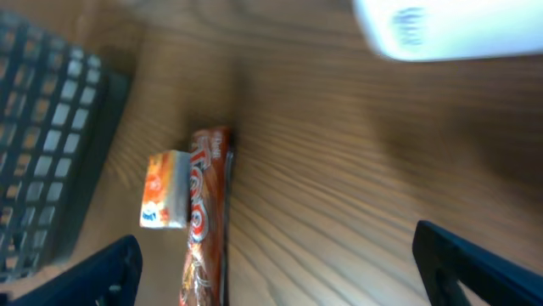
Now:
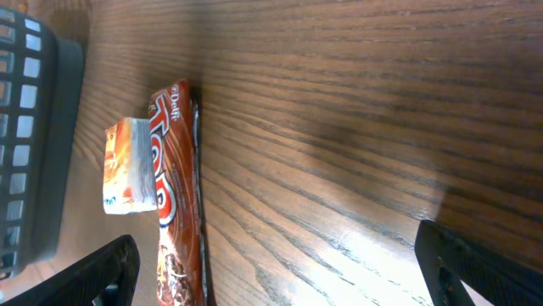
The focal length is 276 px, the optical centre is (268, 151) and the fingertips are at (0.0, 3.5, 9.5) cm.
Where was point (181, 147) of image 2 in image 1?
[217, 181]
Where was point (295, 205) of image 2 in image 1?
[307, 236]
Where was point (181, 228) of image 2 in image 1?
[210, 245]
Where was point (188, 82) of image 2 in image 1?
[229, 131]
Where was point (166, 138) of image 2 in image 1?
[207, 172]
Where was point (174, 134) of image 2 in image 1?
[214, 170]
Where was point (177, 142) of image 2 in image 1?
[216, 176]
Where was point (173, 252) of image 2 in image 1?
[202, 264]
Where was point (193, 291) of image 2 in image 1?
[214, 297]
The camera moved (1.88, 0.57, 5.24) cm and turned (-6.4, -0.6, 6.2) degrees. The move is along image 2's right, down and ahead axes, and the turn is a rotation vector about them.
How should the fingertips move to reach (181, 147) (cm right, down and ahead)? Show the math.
In image 1: (217, 181)
Lens distortion: small
With the camera's turn undone = (217, 181) rotated by (6.4, 0.6, -6.2) degrees = (222, 155)
Shift in x = 222 - 181 = 41 px
Pixels from centre = 222 - 268 = -46 px
Depth = (focal length * move right - pixels from centre * move ahead) / shift = (276 * 1.88 - (-46) * 5.24) / 41 = (518.88 - (-241.04)) / 41 = 759.92 / 41 = 18.5 cm
Right of the camera = (x - centre x) * depth / focal length = (181 - 268) * 18.5 / 276 = -5.8 cm
Down from the camera = (y - centre y) * depth / focal length = (147 - 151) * 18.5 / 276 = -0.3 cm
From the fingertips = (right, down, depth) - fingertips = (-5.8, -0.3, 18.5) - (0.0, 3.5, 9.5) = (-5.8, -3.8, 9.0) cm
Between the fingers? no
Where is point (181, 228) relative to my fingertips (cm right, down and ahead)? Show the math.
In image 1: (210, 245)
Lens distortion: small
With the camera's turn undone = (210, 245) rotated by (6.4, 0.6, -6.2) degrees = (223, 217)
Shift in x = 223 - 181 = 42 px
Pixels from centre = 223 - 268 = -45 px
Depth = (focal length * move right - pixels from centre * move ahead) / shift = (276 * 1.88 - (-45) * 5.24) / 42 = (518.88 - (-235.8)) / 42 = 754.68 / 42 = 18.0 cm
Right of the camera = (x - centre x) * depth / focal length = (181 - 268) * 18.0 / 276 = -5.7 cm
Down from the camera = (y - centre y) * depth / focal length = (228 - 151) * 18.0 / 276 = 5.0 cm
From the fingertips = (right, down, depth) - fingertips = (-5.7, 5.0, 18.0) - (0.0, 3.5, 9.5) = (-5.7, 1.5, 8.5) cm
Between the fingers? no
